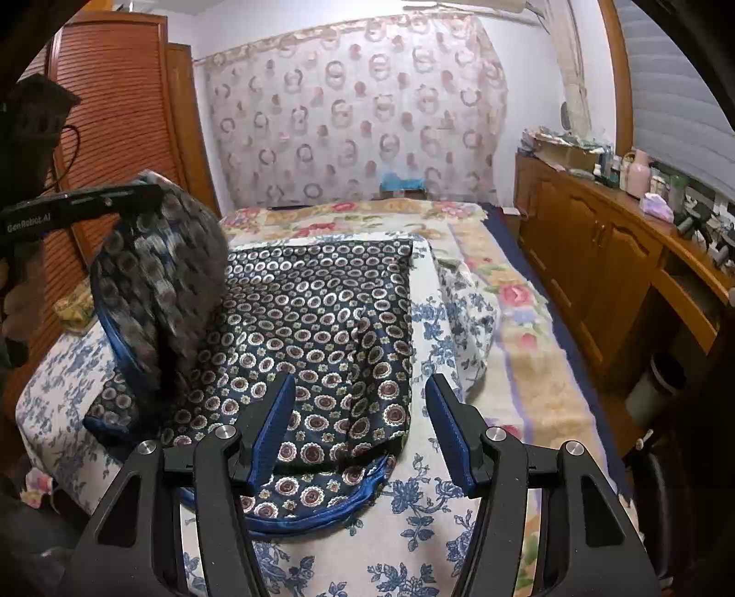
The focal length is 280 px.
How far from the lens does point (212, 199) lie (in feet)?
6.96

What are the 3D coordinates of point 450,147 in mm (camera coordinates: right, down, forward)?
(651, -1132, 1742)

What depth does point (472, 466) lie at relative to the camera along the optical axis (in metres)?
0.06

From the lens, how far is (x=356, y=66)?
4.858ft

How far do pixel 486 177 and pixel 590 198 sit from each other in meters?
1.02

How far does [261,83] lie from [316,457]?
2.40 metres

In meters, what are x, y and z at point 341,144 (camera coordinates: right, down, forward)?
(-0.141, -1.187, 1.864)

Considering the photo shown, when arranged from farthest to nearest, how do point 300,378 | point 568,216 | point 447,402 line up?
point 568,216 > point 300,378 > point 447,402

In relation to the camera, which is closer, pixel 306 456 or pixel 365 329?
pixel 306 456

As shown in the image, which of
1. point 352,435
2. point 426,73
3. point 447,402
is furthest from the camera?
point 426,73

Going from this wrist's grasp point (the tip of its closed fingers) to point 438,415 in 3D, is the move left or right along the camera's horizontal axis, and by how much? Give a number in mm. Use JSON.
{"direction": "right", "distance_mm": 27}

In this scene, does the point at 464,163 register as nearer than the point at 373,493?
No

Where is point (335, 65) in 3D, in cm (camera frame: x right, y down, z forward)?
(-18.2, -171.4, 148.8)

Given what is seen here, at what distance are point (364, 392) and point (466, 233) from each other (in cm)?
104.6

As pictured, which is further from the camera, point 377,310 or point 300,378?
point 377,310

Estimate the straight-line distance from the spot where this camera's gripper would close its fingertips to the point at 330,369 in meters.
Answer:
0.10

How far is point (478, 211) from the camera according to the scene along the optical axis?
1269mm

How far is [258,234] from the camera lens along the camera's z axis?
1.30m

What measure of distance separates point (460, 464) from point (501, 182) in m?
2.29

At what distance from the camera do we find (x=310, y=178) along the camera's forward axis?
204.2cm

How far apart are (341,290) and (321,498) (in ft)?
0.66

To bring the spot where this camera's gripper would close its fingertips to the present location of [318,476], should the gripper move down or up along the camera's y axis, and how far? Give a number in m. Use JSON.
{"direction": "down", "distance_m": 0.072}

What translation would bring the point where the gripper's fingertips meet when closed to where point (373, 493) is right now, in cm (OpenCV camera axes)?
(0.7, 7.5, 1.1)

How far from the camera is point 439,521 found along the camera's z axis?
0.12 meters

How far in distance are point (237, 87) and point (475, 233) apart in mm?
2104

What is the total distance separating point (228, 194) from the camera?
2183 mm

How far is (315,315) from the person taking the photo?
0.894ft
